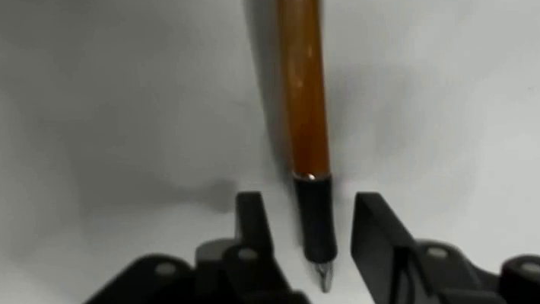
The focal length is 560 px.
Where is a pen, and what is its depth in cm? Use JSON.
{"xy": [303, 75], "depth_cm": 16.4}
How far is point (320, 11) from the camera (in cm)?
16.9
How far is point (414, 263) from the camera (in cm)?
12.4
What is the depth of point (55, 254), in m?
0.188
